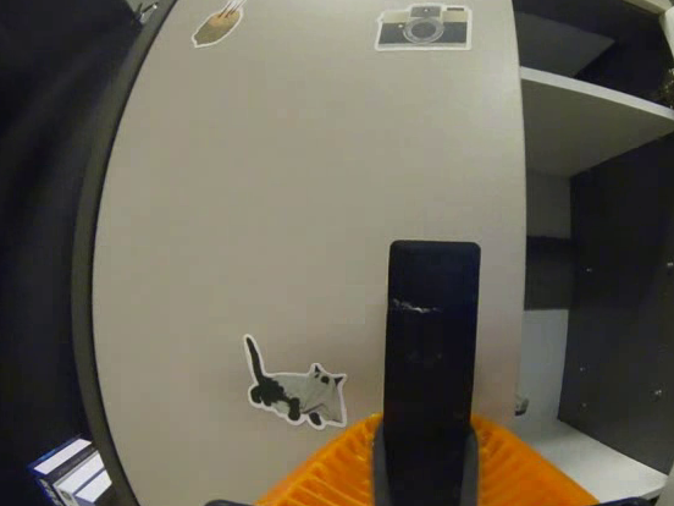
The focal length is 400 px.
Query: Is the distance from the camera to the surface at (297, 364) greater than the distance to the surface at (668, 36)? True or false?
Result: False.
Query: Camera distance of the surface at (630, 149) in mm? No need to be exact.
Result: 361 millimeters.
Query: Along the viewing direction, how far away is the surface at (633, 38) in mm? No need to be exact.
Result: 309 millimeters.
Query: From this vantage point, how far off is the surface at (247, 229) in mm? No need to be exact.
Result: 200 millimeters.
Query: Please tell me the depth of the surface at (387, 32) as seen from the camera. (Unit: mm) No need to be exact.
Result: 195 millimeters.
